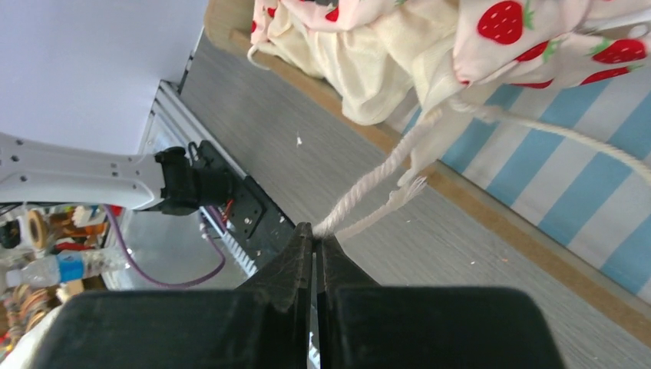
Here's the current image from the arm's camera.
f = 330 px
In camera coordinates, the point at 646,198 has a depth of 186 mm.
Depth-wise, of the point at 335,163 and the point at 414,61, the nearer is the point at 414,61.
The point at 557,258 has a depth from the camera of 189 mm.
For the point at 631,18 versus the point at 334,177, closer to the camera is the point at 631,18.
